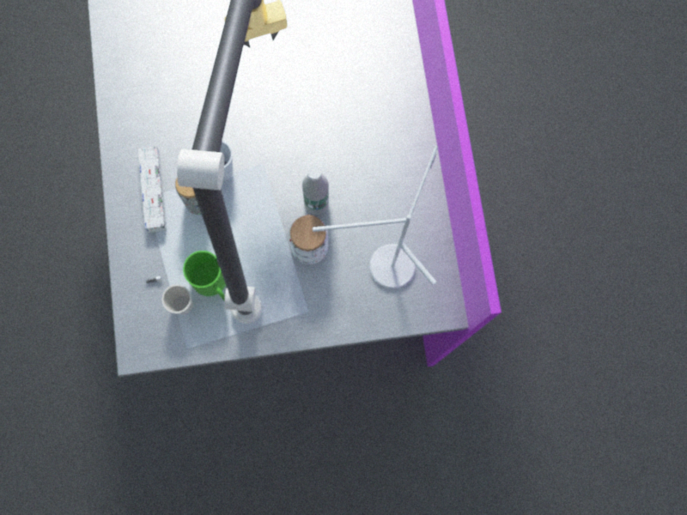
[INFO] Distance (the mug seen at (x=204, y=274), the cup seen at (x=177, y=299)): 0.09 metres
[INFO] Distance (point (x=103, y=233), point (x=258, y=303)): 1.16 metres
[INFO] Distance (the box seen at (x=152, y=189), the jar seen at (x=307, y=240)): 0.41 metres
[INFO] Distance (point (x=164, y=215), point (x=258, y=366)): 0.94 metres
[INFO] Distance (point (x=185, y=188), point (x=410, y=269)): 0.55 metres
